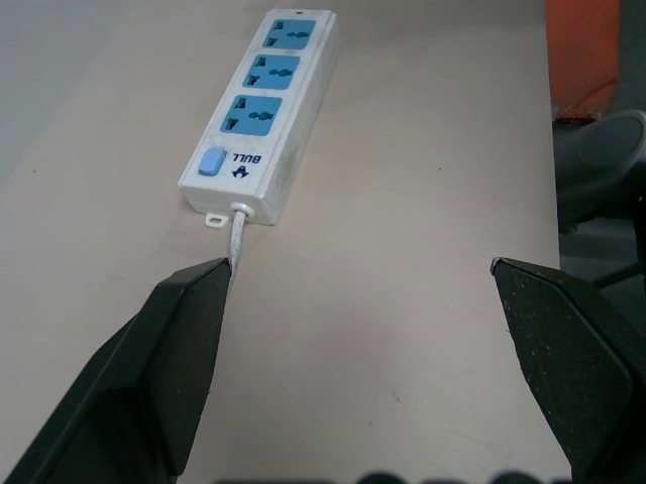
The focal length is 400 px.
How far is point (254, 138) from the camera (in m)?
0.239
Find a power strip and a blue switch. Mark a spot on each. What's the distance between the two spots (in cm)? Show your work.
Power strip: at (240, 168), depth: about 22.9 cm
Blue switch: at (212, 161), depth: about 23.1 cm
Gap in the image plane: about 1.7 cm
Depth gap = 23.1 - 22.9 = 0.2 cm
Straight-line distance = sqrt(gap in the image plane^2 + depth gap^2) = sqrt(1.7^2 + 0.2^2) = 1.7 cm
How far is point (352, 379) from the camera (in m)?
0.199
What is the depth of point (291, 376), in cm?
20.4
